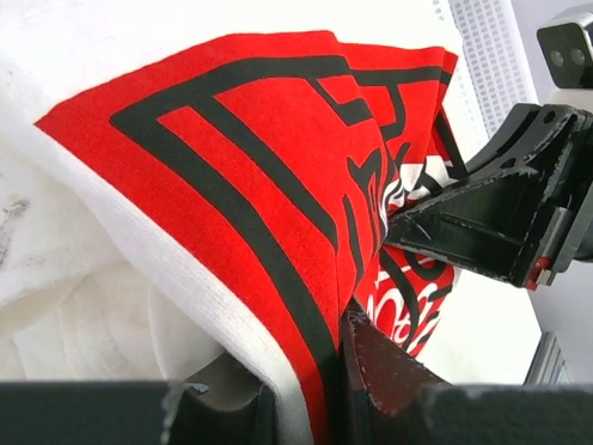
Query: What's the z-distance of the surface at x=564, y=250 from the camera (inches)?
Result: Around 9.7 inches.
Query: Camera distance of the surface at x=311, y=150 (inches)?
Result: 4.5 inches.
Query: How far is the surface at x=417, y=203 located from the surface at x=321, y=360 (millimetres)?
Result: Roughly 168 millimetres in a straight line.
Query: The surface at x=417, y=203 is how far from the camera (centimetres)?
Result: Looks like 24.8 centimetres.
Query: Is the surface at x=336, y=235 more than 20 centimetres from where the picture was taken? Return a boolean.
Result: False
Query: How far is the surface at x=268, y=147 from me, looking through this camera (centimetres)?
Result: Close to 10.6 centimetres.
